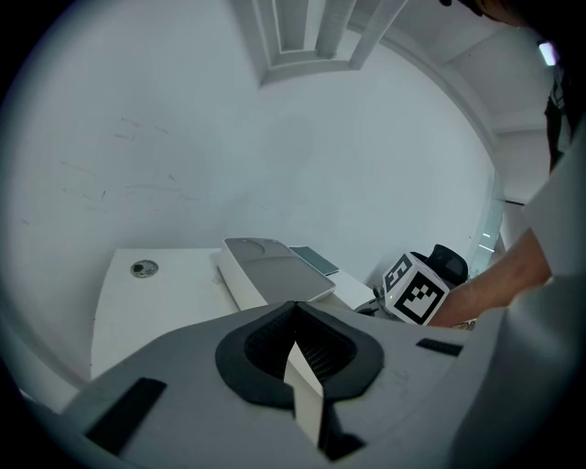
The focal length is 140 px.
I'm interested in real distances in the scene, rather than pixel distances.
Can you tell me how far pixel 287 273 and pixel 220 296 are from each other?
0.159 meters

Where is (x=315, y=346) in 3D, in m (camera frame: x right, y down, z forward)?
(0.013, 0.072, 0.074)

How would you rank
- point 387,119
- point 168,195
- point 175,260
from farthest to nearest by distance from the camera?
point 387,119
point 168,195
point 175,260

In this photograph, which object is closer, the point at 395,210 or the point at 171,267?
the point at 171,267

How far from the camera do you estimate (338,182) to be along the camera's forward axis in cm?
74.5

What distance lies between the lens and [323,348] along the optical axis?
2.63 inches

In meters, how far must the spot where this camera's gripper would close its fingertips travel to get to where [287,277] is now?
0.181

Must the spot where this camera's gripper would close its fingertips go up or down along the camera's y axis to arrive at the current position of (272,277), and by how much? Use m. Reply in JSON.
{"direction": "down", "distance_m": 0.033}

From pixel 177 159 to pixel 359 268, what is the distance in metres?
1.123

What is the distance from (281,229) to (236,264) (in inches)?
21.86

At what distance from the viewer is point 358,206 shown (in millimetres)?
782

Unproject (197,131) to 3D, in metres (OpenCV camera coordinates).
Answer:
(-0.356, -0.378, 0.374)

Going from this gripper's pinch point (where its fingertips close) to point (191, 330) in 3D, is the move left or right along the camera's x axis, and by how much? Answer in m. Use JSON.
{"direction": "left", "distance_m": 0.060}

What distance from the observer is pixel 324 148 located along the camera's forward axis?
2.278 ft

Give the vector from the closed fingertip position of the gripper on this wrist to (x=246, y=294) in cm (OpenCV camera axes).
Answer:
(-9.6, 5.8, 12.5)

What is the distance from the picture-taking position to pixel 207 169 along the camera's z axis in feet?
1.746

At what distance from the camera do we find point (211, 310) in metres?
0.226

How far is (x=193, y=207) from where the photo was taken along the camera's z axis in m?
0.530

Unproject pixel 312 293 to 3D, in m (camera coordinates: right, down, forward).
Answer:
(0.036, 0.118, 0.260)

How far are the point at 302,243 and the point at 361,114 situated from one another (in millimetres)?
879

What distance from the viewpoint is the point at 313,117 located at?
644 millimetres

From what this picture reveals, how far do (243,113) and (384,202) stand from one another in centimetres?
99.6

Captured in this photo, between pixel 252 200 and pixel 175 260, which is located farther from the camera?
pixel 252 200

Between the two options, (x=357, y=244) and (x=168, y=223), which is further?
(x=357, y=244)

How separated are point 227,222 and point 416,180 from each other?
4.136 ft

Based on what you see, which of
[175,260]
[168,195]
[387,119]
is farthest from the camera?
[387,119]

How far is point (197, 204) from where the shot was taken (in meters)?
0.546
